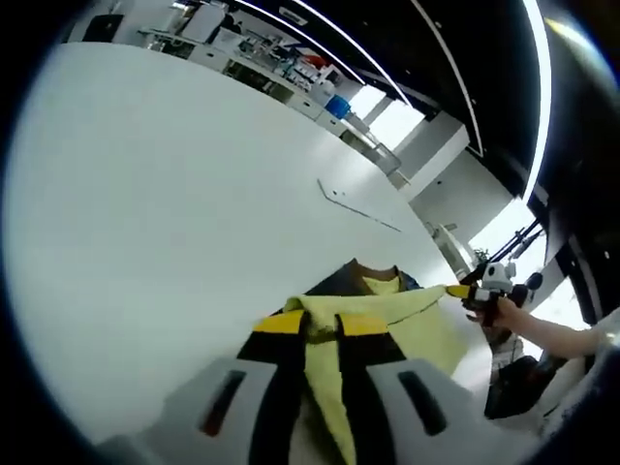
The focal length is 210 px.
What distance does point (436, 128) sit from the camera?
3654mm

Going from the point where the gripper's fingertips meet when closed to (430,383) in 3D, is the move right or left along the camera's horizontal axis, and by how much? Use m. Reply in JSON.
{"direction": "right", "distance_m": 0.041}

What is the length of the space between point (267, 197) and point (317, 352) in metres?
0.18

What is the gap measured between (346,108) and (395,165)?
1.01 metres

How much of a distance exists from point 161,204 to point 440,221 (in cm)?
529.7

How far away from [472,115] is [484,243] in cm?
279.6

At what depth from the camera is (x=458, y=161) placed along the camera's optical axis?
422.6 centimetres

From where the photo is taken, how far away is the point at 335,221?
0.32 m

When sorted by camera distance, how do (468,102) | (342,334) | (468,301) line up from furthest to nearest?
(468,102) > (468,301) > (342,334)

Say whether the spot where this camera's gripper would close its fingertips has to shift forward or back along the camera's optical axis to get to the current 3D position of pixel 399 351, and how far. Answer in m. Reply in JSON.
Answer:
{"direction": "back", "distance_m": 0.054}

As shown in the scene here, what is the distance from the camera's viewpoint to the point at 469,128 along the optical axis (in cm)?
324.5

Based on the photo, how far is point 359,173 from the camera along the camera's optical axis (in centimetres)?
66.5

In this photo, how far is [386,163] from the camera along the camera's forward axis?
2.61 metres

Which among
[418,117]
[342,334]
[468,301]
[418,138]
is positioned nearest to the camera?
[342,334]

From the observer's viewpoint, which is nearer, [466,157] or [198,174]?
[198,174]

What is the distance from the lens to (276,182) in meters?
0.28

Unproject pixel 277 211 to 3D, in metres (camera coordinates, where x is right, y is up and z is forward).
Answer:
(-0.048, 0.018, 0.234)

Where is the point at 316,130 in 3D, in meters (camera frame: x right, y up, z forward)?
(-0.011, 0.374, 0.726)

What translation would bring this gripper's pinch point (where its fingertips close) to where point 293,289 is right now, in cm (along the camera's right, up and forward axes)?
(-2.0, -0.4, 4.9)

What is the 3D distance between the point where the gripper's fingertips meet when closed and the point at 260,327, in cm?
4.3

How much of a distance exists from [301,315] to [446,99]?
4.96 m

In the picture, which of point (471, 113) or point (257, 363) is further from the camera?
point (471, 113)

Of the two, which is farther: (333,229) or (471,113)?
(471,113)

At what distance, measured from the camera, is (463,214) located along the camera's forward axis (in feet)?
13.15

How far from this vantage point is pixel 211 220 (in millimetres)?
161

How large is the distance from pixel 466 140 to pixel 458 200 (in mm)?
1477

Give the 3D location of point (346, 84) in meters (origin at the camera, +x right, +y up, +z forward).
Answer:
(1.044, 5.455, 6.399)
